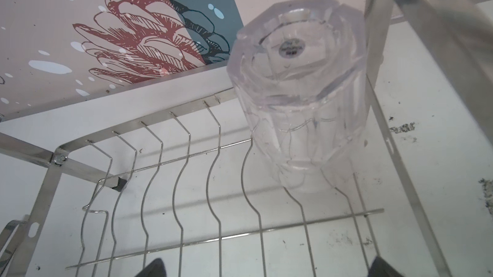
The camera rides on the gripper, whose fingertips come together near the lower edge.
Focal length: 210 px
Query: How far forward, along the gripper's axis, is the dish rack at (267, 253) from the tips of the jaws in centimetres? No need to be exact. Reply in plain English.
Result: The dish rack at (267, 253) is 7 cm ahead.
Query: Gripper aimed at the dish rack at (267, 253), within 5 cm? (Y/N)
Result: N
